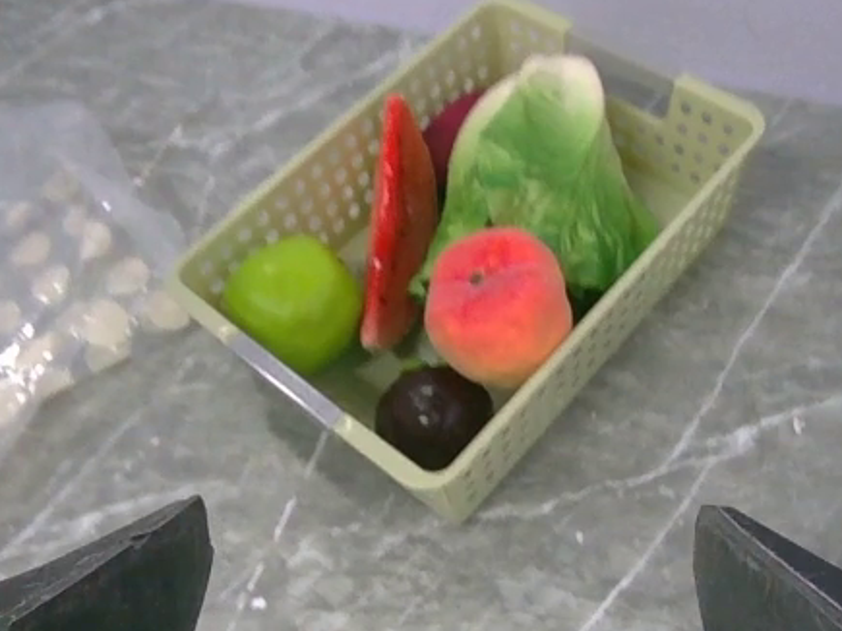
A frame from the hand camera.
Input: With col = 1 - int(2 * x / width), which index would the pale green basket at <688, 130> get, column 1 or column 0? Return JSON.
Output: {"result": "column 0"}
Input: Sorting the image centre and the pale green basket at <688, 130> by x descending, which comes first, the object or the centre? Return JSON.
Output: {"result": "the object"}
